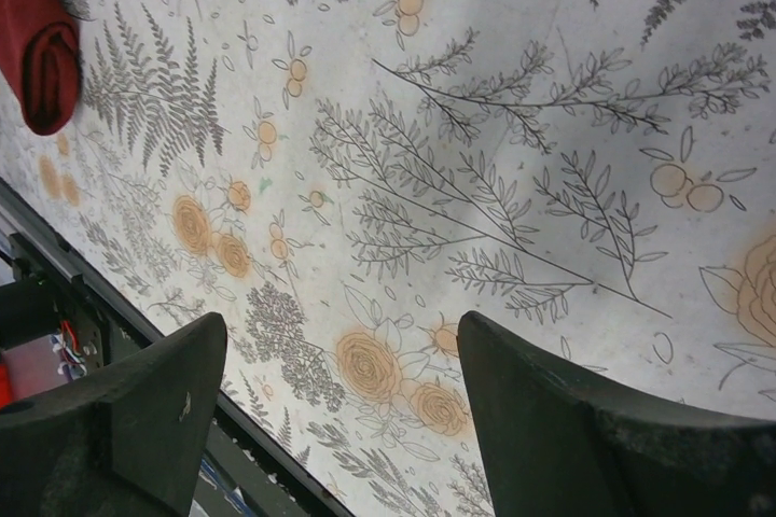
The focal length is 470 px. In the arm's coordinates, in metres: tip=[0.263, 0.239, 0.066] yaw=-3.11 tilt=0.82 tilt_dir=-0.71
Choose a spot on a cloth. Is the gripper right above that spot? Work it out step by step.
Cloth: pixel (26, 29)
Where the gripper would land: (435, 266)
Gap right in the image: about -0.291 m
Gap up in the image: about 0.108 m
Image right, in the arm's axes = (cos(yaw), sin(yaw)) = (cos(-3.11), sin(-3.11)) = (-1.000, -0.032)
Image up, in the arm's axes = (-sin(yaw), cos(yaw)) = (0.032, -1.000)
Move = gap right * image right + gap up * image up = -0.291 * (-1.000, -0.032) + 0.108 * (0.032, -1.000) = (0.294, -0.099) m
Goal = tip + move = (0.263, 0.239) + (0.294, -0.099) = (0.557, 0.140) m
Length of the move = sqrt(0.294^2 + (-0.099)^2) = 0.310 m
Lined up (within 0.02 m)? 0.310 >= 0.02, so no
